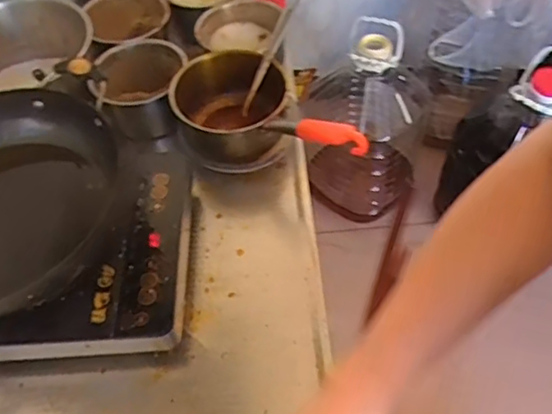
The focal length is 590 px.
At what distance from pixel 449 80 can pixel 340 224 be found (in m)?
0.453

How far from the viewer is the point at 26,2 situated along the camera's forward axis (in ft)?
2.915

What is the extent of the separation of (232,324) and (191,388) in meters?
0.091

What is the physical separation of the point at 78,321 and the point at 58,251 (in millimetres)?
417

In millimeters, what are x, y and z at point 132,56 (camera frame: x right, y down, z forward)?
(-228, -239, 935)

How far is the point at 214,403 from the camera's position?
66.9 centimetres

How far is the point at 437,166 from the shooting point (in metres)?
1.640

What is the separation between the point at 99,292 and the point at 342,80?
956 mm

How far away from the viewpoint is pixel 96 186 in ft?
2.514

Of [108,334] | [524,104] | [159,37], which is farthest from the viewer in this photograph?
[524,104]

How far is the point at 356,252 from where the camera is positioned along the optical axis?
145.6cm

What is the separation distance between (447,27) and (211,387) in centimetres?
105.2

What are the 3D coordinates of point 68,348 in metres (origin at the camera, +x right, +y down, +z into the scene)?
(-0.236, 0.161, 0.671)

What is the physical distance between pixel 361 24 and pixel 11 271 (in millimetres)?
828

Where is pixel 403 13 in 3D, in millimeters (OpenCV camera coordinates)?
(305, -462, 1404)

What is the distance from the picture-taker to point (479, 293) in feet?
1.099

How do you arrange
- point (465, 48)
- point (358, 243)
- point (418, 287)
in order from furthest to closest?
point (358, 243)
point (465, 48)
point (418, 287)

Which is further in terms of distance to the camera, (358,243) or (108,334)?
(358,243)

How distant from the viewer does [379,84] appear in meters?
1.435

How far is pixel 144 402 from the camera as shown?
68.1 centimetres

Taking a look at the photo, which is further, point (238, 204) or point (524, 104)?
point (524, 104)

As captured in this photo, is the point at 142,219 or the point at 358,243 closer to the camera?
the point at 142,219

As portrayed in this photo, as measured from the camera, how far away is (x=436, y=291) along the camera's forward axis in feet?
1.079
